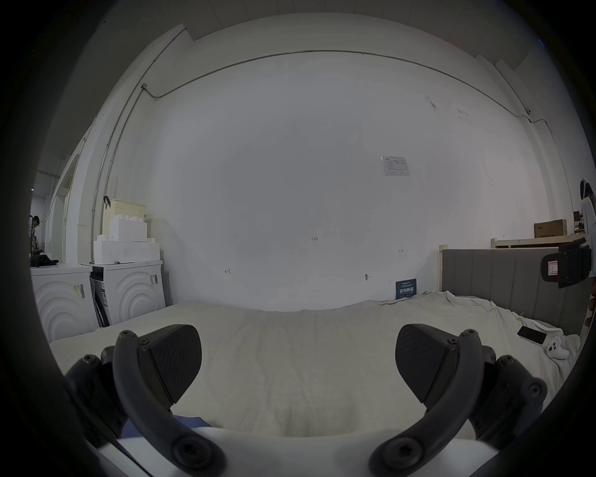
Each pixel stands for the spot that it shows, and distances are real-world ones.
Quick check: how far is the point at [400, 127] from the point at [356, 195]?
80.6 cm.
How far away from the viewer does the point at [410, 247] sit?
110.4 cm.
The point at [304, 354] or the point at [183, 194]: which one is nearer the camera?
The point at [304, 354].
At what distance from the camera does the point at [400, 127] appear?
114.2 cm.
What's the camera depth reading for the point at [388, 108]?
115.5 cm.
